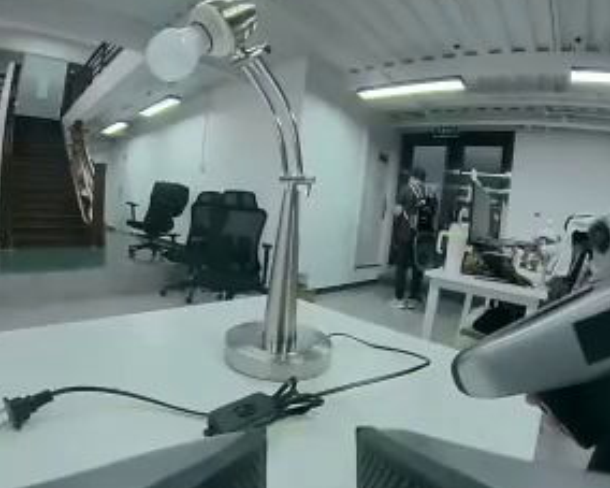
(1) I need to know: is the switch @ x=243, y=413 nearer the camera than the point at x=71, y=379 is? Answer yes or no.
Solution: yes
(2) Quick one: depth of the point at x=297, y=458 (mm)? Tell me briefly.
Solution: The camera sees the point at x=297, y=458 at a depth of 239 millimetres.
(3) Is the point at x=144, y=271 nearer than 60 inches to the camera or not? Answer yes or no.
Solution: no
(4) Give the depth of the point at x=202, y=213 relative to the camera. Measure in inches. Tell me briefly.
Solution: The point at x=202, y=213 is at a depth of 134.0 inches.
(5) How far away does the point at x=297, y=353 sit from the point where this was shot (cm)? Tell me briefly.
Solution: The point at x=297, y=353 is at a depth of 40.1 centimetres.
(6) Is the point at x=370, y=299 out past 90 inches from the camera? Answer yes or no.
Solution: yes
